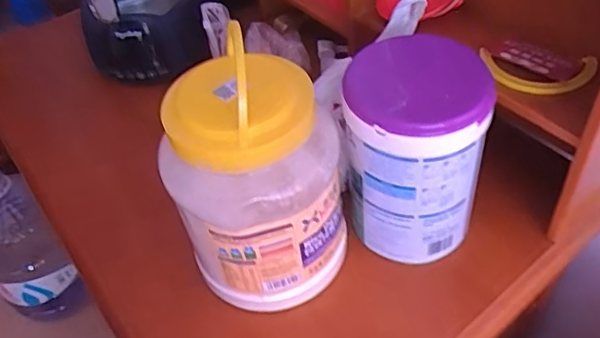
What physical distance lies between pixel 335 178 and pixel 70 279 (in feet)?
3.38

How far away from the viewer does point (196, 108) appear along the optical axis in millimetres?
431

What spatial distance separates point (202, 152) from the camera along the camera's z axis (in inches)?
16.44

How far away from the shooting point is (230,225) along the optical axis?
1.455 ft

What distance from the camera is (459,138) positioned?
43.5cm

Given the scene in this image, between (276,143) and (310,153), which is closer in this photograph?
(276,143)

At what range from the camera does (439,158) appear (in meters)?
0.45

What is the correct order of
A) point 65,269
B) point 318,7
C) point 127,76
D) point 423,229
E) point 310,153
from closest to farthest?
point 310,153 → point 423,229 → point 318,7 → point 127,76 → point 65,269

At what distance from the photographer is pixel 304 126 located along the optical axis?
1.355 ft

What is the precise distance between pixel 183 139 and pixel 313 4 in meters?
0.38

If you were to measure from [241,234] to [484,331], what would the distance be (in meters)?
0.25

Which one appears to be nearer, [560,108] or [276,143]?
[276,143]

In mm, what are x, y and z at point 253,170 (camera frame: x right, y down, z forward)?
(-35, 0, 430)

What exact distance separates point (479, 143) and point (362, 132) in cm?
9.9

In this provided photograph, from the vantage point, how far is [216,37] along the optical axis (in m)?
0.67

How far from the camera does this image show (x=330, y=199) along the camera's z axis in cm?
47.9

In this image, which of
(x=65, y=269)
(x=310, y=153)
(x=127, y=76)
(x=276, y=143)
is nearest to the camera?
(x=276, y=143)

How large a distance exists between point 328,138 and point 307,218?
7.1 centimetres

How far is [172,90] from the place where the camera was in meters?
0.45

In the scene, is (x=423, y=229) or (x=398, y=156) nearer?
(x=398, y=156)

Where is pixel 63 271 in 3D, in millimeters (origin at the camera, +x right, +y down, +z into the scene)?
(-523, 226, 1284)

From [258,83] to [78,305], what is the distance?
3.603 feet

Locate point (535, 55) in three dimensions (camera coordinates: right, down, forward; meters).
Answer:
(0.247, -0.119, 0.556)
